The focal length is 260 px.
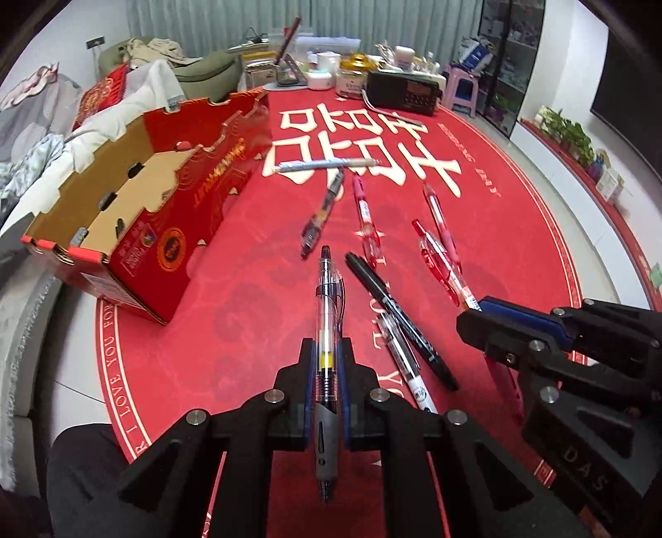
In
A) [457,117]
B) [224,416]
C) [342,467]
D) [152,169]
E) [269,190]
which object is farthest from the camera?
[457,117]

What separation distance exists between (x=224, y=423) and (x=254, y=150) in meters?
0.298

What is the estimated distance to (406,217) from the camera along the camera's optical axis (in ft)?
0.824

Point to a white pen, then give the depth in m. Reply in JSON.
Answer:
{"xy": [408, 373], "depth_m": 0.158}

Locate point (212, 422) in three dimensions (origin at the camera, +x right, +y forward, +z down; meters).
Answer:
(-0.036, 0.067, 0.045)

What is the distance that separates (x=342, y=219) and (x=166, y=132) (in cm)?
34.8

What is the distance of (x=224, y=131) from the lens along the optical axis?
0.646 feet

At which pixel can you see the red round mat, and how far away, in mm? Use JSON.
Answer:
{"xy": [248, 298], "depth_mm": 197}

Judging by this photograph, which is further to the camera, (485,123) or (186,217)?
(485,123)

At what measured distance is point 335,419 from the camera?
10.1cm

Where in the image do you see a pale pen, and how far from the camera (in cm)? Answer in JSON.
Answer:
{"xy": [327, 164], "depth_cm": 29.3}

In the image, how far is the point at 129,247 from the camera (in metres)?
0.124

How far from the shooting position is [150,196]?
0.273 meters

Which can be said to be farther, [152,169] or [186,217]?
[152,169]

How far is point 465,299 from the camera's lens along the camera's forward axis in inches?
4.56

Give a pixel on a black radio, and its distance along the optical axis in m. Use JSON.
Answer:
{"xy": [404, 91], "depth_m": 0.405}

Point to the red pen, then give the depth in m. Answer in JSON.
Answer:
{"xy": [439, 261], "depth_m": 0.128}

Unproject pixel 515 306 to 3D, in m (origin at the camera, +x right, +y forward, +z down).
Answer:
(0.094, 0.100, 0.012)

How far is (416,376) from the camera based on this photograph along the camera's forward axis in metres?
0.156

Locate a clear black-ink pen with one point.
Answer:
[325,315]

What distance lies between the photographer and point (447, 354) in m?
0.173

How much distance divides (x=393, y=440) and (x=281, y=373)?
0.168ft

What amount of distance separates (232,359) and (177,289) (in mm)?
76
